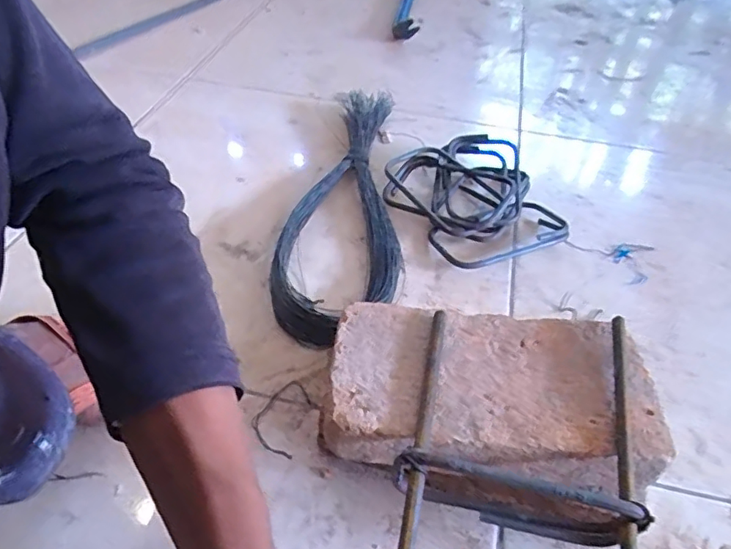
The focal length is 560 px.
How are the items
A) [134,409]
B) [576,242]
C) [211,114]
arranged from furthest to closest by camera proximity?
[211,114] → [576,242] → [134,409]

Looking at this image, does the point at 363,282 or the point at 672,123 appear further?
the point at 672,123

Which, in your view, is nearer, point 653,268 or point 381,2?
point 653,268

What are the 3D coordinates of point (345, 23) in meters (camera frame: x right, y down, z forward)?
(-0.035, -0.441, 0.980)

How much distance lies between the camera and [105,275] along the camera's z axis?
24.2 cm

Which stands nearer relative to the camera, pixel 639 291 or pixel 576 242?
pixel 639 291

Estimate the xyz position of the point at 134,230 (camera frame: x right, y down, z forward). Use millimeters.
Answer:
(-103, -20, 248)

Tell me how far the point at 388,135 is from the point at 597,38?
1.824ft

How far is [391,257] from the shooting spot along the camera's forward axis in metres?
0.560

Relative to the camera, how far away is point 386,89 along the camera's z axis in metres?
0.788

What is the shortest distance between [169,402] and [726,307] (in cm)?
54.9

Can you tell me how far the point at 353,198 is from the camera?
62.7cm

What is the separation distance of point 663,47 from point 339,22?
1.871 feet

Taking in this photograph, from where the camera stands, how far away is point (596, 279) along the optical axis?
56.4cm

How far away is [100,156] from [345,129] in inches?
19.44

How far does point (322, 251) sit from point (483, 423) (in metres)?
0.288

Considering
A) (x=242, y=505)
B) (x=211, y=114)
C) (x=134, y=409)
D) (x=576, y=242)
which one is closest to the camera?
(x=242, y=505)

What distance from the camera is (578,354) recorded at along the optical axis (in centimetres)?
37.6

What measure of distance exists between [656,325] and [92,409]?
48.8cm

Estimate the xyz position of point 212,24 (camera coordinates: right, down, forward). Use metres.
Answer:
(-0.260, -0.424, 0.947)

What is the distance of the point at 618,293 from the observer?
550mm

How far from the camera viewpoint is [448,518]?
391 mm

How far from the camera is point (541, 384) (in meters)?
0.358
